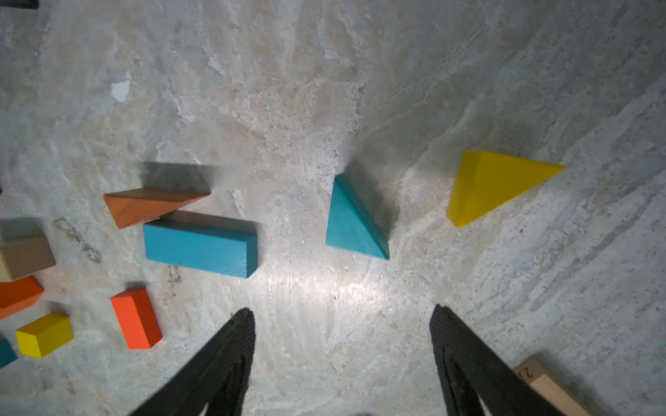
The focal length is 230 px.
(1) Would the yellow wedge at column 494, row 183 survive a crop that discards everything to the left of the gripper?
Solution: yes
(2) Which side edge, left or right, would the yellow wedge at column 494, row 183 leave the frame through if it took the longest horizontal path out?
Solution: left
